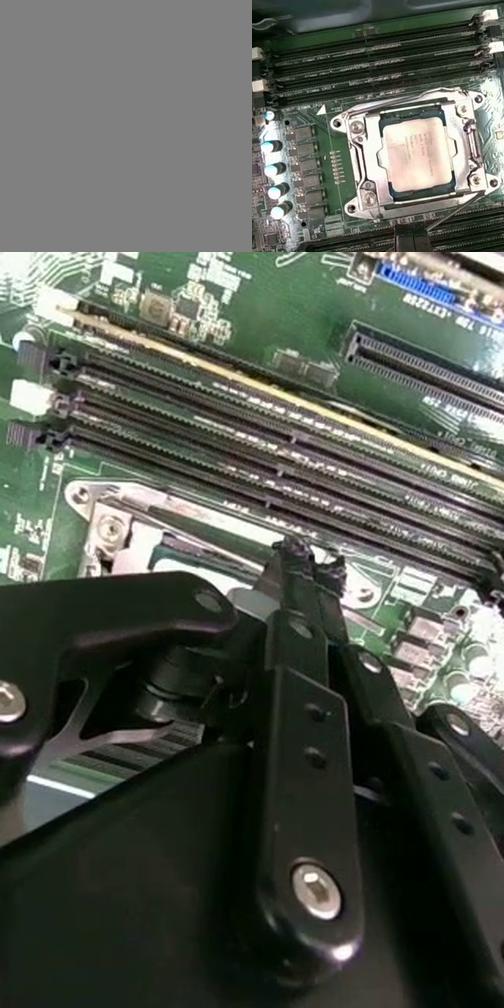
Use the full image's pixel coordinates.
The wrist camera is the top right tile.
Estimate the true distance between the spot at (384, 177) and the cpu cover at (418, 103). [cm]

approx. 5 centimeters

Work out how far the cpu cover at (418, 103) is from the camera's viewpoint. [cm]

approx. 20 centimeters

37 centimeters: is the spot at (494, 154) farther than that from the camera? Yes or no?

no

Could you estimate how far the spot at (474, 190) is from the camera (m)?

approx. 0.19 meters

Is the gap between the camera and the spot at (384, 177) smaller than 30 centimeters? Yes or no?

yes

